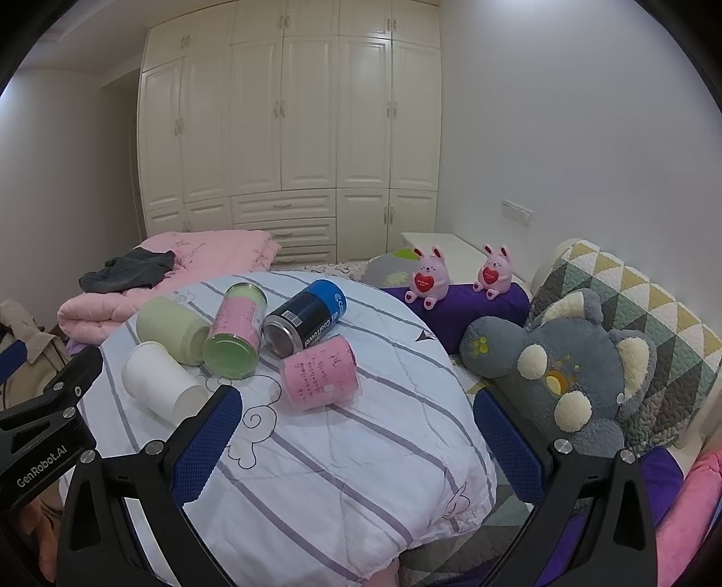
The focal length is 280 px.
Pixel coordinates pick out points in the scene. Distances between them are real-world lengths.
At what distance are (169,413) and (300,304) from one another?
19.4 centimetres

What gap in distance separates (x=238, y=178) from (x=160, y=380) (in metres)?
1.889

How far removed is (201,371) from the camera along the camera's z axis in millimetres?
299

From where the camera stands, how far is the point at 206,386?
278mm

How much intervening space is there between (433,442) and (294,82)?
82.16 inches

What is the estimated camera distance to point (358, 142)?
1690mm

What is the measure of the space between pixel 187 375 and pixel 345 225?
1.885m

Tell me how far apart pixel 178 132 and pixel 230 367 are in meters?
2.083

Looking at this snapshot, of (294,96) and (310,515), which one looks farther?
(294,96)

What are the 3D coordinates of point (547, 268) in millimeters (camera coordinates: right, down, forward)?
(623, -134, 747)

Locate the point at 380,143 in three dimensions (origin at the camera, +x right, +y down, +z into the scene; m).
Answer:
(0.173, -1.166, 1.712)

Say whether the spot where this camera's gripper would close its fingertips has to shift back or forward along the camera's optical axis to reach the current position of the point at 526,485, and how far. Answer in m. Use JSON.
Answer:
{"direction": "back", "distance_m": 0.071}

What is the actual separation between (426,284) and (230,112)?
1811 millimetres

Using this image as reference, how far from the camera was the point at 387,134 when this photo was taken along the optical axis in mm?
1682

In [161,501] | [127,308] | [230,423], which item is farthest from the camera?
[127,308]

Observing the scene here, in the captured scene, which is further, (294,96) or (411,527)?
(294,96)

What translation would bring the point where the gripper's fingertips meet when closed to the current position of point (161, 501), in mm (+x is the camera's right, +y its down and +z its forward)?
(-47, 9, -88)

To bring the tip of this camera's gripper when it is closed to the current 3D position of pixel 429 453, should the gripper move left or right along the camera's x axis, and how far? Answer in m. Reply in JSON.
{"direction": "right", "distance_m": 0.064}

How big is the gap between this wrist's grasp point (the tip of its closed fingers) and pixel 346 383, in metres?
0.116

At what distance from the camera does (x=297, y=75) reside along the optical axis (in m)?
1.365

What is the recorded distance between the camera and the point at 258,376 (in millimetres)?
300

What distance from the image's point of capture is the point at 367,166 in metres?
1.791

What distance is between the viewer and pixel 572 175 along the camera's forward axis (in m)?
0.726

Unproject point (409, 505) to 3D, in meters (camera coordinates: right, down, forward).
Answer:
(0.042, 0.155, 0.178)

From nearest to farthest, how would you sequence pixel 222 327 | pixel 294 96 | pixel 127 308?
1. pixel 222 327
2. pixel 127 308
3. pixel 294 96

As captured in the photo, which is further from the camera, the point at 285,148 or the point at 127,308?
the point at 285,148

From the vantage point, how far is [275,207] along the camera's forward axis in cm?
183.9
